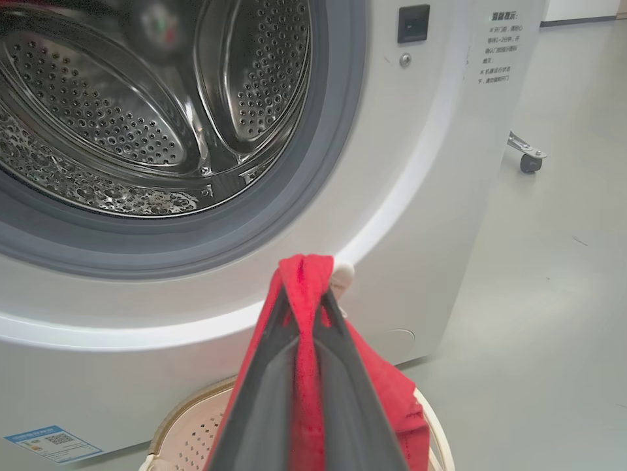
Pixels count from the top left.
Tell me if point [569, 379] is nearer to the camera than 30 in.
yes
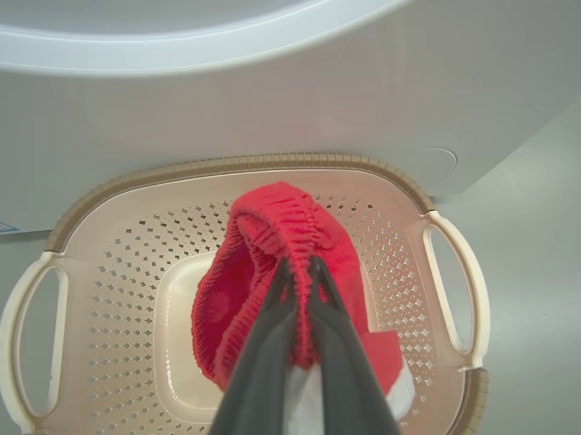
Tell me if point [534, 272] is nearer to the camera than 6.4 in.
no
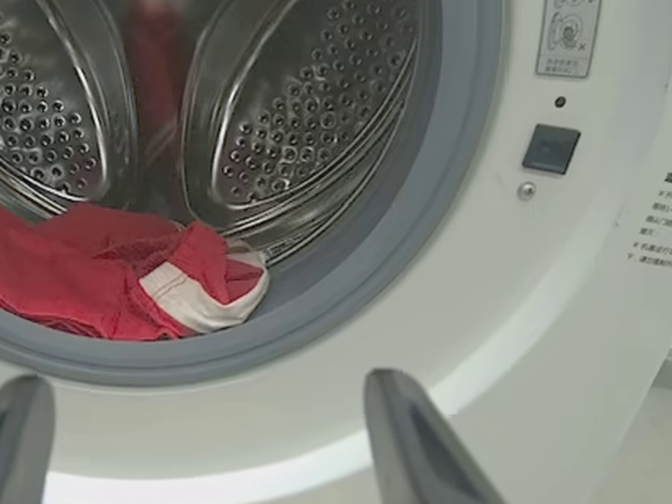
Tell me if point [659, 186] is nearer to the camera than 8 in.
no
